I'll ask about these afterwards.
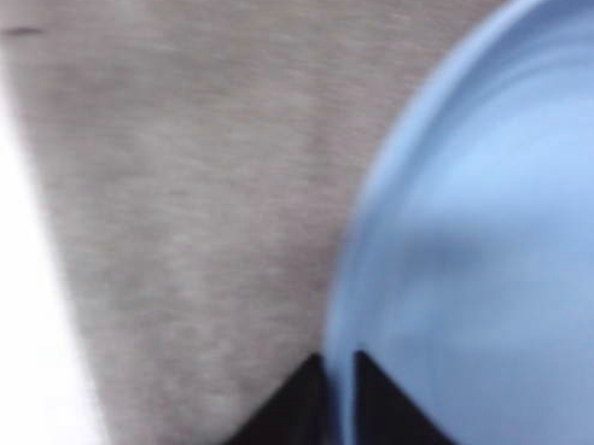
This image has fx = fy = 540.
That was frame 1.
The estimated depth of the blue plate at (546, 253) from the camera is 15.7 cm.
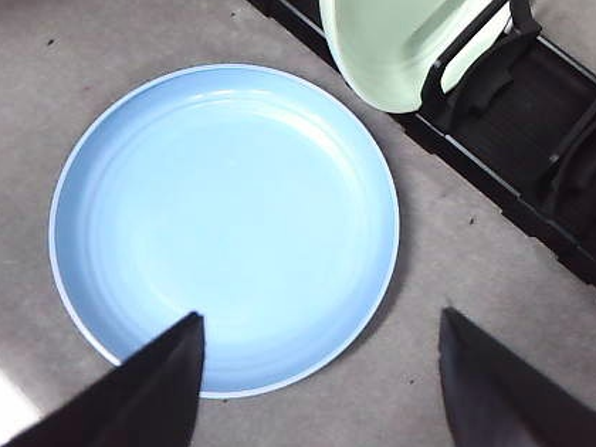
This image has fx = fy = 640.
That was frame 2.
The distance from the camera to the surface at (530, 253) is 40.2 cm.
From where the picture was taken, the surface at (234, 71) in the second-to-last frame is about 15.8 cm away.
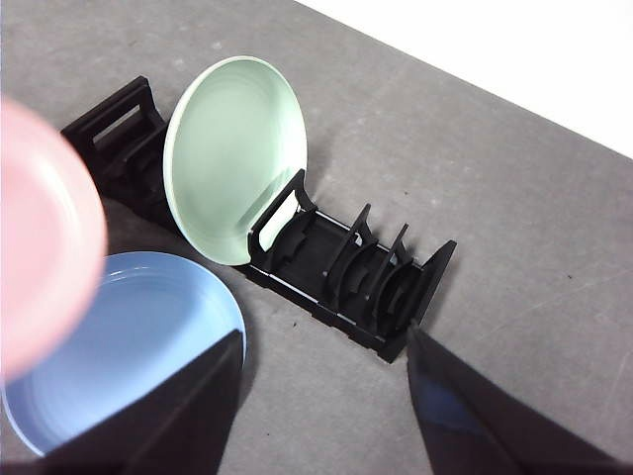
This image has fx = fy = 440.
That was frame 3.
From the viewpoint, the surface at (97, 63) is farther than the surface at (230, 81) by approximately 21.2 cm.
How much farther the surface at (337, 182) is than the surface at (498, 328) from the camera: 8.4 cm.
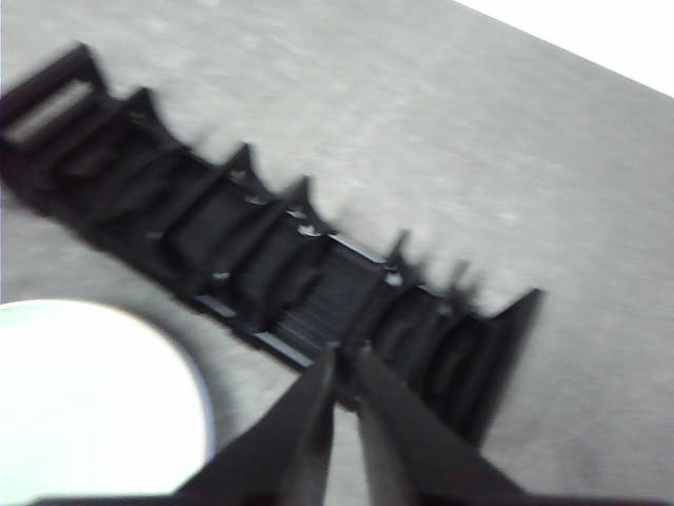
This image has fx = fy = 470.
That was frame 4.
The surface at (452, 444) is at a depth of 7.7 cm.
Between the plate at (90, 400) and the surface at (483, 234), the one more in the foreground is the plate at (90, 400).
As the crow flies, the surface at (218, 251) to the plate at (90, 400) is 12.9 cm.
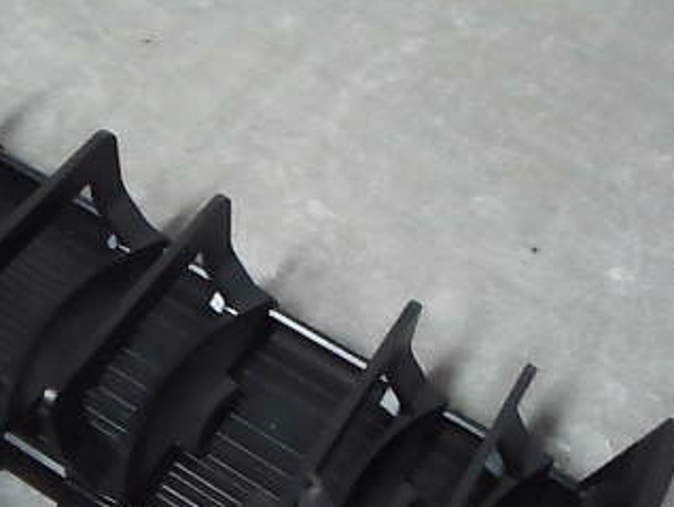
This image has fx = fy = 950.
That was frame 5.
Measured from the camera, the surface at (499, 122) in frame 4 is 50.1 cm away.
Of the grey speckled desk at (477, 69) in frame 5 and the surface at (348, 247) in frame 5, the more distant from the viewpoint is the grey speckled desk at (477, 69) in frame 5.
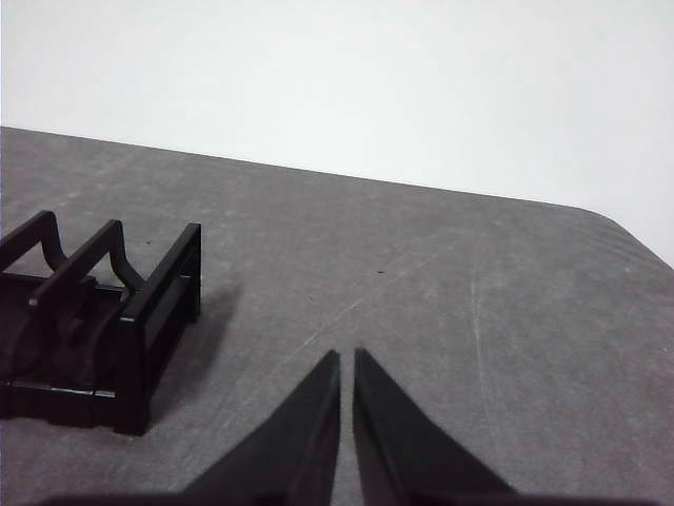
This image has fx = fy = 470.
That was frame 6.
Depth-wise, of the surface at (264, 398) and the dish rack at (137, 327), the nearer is the dish rack at (137, 327).
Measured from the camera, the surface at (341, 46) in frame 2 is 32.4 cm away.
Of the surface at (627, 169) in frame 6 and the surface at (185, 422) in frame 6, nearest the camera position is the surface at (185, 422) in frame 6.
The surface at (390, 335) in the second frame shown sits 38.5 cm from the camera.
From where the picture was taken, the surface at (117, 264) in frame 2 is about 38.3 cm away.
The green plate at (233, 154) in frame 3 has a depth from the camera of 45.2 cm.
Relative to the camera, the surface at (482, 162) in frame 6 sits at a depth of 72.1 cm.
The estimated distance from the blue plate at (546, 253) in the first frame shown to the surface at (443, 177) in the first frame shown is 4.2 cm.
